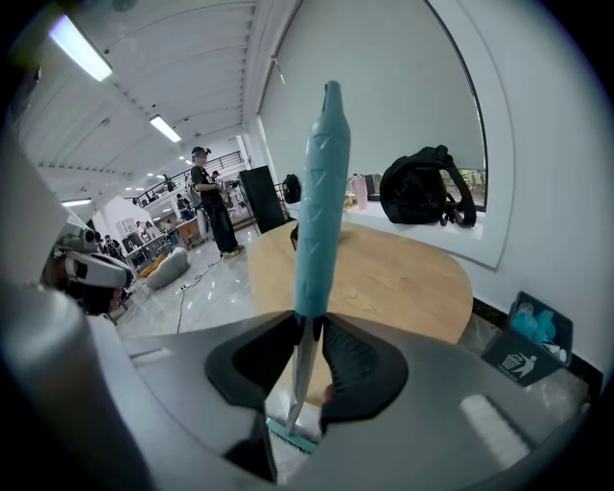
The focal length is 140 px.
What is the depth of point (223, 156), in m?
4.37
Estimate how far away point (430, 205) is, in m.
0.51
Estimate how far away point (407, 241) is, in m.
0.40
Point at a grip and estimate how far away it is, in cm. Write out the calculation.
Location: (320, 211)
Opposite edges: (301, 196), (344, 202)
Apparent size = sqrt((344 - 301)^2 + (202 - 196)^2) = 43 px
Actual size ≈ 2.3 cm
Distance = focal length * actual size / apparent size = 140 * 2.3 / 43 = 7.5 cm
